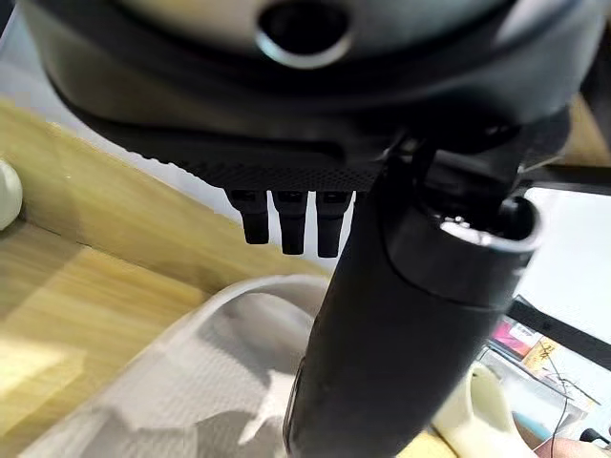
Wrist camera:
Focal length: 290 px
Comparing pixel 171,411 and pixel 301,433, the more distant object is pixel 171,411.
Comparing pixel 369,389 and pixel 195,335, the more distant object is pixel 195,335.
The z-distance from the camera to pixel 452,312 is 57 mm.
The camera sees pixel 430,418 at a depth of 75 mm.
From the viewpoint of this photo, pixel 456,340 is 62 mm away.
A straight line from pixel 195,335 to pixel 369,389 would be 108 mm long.
